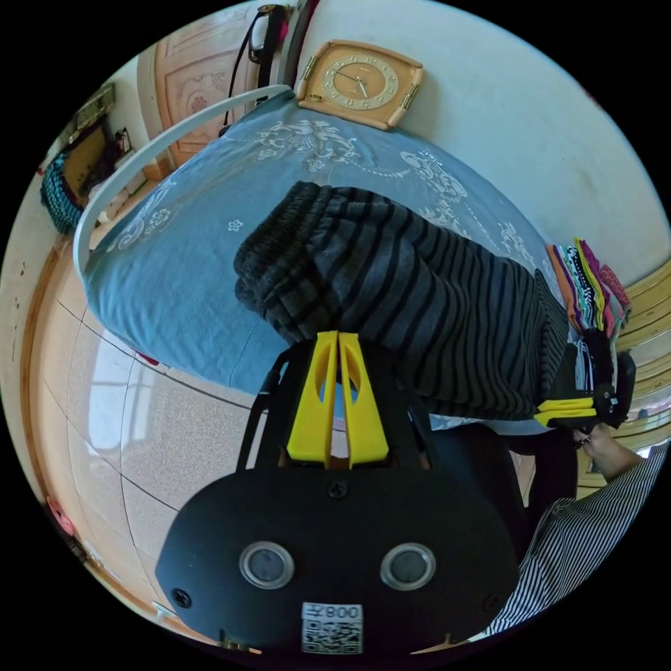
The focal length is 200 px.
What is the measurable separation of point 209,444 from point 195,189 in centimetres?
94.0

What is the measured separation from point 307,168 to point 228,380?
0.460 meters

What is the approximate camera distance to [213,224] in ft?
0.852

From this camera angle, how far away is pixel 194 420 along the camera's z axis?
710 mm

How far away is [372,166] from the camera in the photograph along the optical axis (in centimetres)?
39.3

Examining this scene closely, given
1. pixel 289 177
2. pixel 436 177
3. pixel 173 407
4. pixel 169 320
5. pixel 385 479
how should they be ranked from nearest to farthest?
pixel 385 479
pixel 169 320
pixel 289 177
pixel 436 177
pixel 173 407

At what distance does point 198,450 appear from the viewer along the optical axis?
682 mm

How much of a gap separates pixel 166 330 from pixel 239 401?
2.115 ft

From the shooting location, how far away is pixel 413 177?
16.85 inches

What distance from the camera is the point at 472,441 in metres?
0.285

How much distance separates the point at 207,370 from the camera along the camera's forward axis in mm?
231

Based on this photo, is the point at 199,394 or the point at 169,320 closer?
the point at 169,320

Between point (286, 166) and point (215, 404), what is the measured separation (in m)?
0.900

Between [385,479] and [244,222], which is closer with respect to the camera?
[385,479]

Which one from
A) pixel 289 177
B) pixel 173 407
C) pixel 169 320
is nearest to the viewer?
pixel 169 320

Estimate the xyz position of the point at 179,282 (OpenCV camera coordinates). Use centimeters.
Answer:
(-23.5, -8.6, 22.8)

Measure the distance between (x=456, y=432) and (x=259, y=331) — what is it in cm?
38.0

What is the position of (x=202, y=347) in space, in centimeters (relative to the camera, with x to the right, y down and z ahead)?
(-18.1, 0.9, 22.8)

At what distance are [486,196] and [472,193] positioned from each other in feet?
0.414

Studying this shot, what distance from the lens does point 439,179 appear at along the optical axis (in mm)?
470

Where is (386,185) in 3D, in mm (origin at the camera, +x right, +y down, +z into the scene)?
(121, -377, 383)

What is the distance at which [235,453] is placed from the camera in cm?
72.2

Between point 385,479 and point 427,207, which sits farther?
point 427,207
